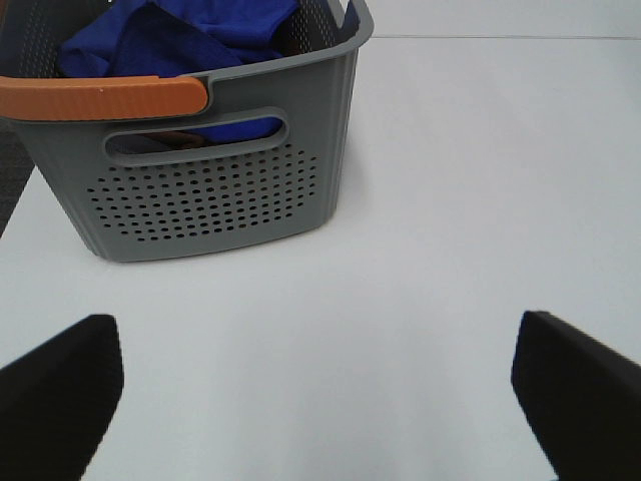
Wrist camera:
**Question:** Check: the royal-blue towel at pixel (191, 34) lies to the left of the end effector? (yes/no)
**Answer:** Yes.

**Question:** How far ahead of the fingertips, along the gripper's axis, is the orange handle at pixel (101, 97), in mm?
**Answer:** Around 196mm.

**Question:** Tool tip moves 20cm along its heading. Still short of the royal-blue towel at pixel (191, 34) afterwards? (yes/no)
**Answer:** Yes.

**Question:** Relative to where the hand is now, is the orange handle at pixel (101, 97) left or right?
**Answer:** Left.

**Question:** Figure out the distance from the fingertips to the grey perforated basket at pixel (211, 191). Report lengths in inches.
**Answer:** Around 10.8in.

